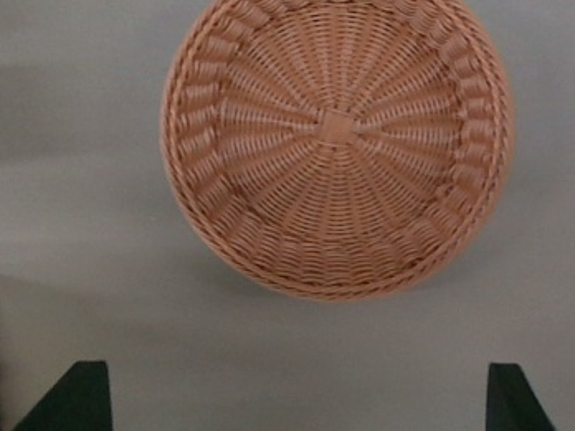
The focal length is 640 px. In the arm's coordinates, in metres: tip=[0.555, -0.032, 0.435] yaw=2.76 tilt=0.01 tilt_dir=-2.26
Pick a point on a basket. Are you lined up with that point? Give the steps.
Basket: at (337, 124)
Where the gripper would land: (333, 154)
Offset right in the picture ≈ 0.005 m
Offset up in the picture ≈ 0.027 m
Picture right, in the arm's axes = (cos(yaw), sin(yaw)) = (cos(2.76), sin(2.76)) = (-0.928, 0.372)
Picture up, in the arm's axes = (-sin(yaw), cos(yaw)) = (-0.372, -0.928)
Move = offset right × picture right + offset up × picture up = 0.005 × (-0.928, 0.372) + 0.027 × (-0.372, -0.928) = (-0.015, -0.023) m
Goal = tip + move = (0.555, -0.032) + (-0.015, -0.023) = (0.540, -0.055) m
Length of the move = √((-0.015)² + (-0.023)²) = 0.027 m
Lined up (within 0.02 m)? 0.027 ≥ 0.02, so no
